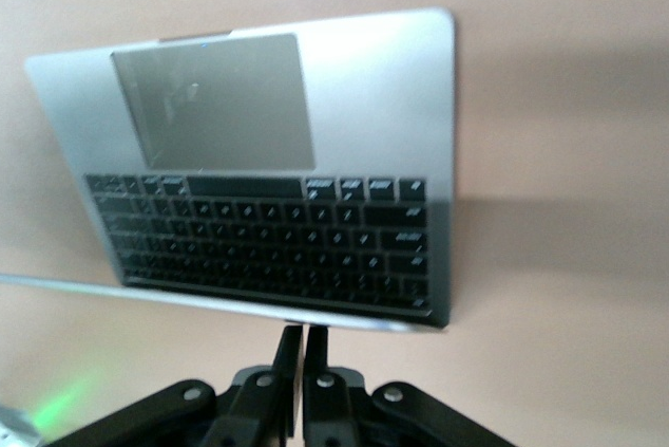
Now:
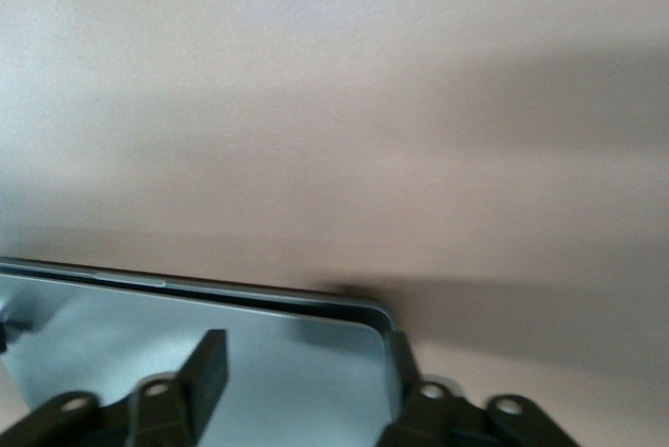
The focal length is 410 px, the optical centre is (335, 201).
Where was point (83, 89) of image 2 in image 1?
out of view
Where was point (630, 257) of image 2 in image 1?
out of view
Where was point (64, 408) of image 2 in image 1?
on the gripper
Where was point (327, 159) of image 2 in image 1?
out of view
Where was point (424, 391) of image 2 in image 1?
on the gripper
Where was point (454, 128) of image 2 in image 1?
out of view
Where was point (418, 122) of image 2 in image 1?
out of view
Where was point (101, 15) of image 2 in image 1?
out of view
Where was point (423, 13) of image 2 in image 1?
out of view
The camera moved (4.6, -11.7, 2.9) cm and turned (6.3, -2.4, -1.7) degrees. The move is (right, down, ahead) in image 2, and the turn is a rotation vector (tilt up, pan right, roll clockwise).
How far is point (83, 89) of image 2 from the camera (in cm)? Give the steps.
Match in image 1: out of view, so can't triangulate
Estimated depth ≈ 20.3 cm
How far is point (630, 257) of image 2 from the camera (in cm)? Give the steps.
Match in image 1: out of view, so can't triangulate
Estimated depth ≈ 14.5 cm
